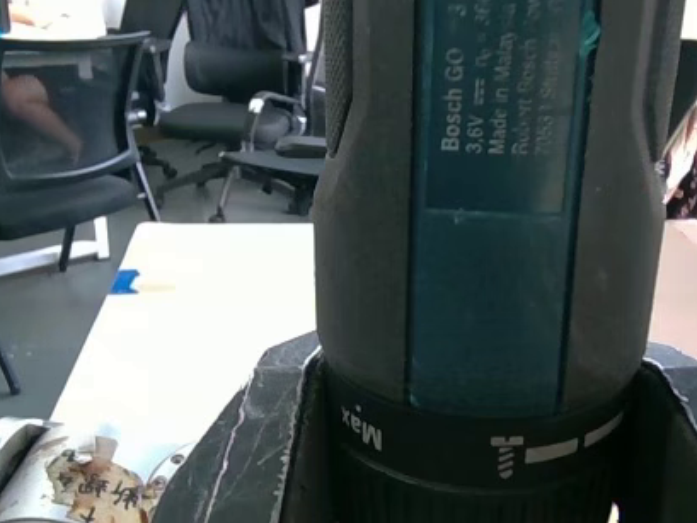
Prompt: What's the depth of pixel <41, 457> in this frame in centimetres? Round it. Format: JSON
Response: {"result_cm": 24}

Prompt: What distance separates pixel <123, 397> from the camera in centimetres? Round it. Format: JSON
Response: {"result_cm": 40}

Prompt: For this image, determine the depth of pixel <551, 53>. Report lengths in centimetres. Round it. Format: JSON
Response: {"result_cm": 6}

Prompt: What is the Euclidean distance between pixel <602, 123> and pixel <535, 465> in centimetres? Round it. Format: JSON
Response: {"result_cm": 4}

